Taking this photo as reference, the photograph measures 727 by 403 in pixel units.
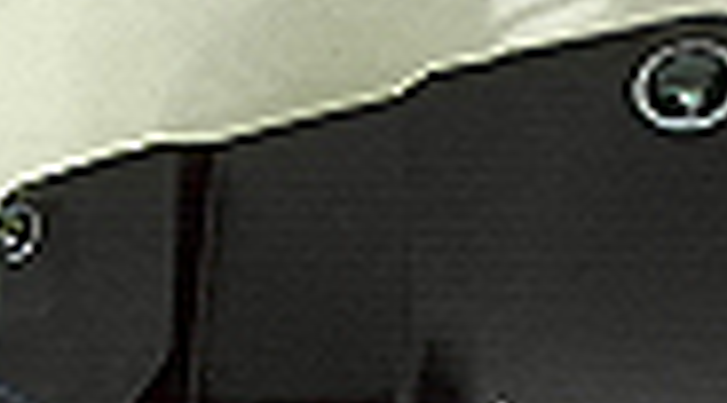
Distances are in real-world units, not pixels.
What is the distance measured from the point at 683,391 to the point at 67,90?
2.863ft

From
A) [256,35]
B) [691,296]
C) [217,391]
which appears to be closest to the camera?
[691,296]

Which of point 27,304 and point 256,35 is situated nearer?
point 27,304

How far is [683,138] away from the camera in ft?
1.440

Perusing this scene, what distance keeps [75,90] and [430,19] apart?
0.509 meters

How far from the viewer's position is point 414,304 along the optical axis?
0.455 meters

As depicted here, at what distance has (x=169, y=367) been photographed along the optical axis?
521 mm

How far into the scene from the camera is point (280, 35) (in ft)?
2.902

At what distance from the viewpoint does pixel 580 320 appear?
431mm

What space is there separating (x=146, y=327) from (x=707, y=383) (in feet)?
1.228

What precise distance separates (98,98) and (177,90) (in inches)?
5.23

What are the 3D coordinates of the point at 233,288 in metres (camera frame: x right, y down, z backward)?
(-0.104, 0.069, -0.560)

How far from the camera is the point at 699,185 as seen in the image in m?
0.431

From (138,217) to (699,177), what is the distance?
1.314ft

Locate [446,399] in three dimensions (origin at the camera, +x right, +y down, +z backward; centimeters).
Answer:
(4.9, 11.9, -43.2)

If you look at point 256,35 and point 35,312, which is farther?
point 256,35

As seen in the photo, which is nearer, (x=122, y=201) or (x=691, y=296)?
(x=691, y=296)

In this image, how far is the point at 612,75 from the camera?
46.0 cm

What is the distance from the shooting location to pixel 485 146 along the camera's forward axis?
47.4 cm

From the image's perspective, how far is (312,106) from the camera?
851 mm

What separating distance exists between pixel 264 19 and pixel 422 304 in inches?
21.84

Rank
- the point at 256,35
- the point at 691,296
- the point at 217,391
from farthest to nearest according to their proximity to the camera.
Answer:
the point at 256,35, the point at 217,391, the point at 691,296

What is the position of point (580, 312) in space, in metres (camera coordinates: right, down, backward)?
(0.123, 0.065, -0.432)
